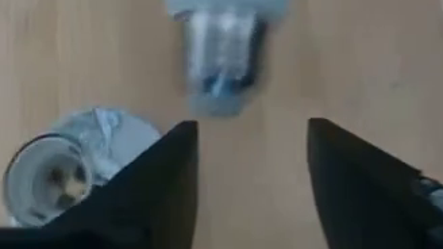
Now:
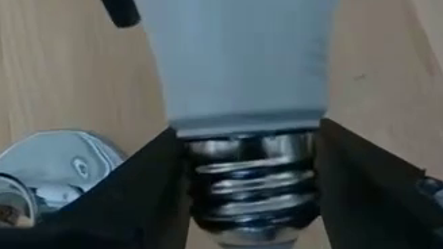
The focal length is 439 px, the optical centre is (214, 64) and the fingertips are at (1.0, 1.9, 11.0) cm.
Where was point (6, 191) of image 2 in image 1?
[62, 153]
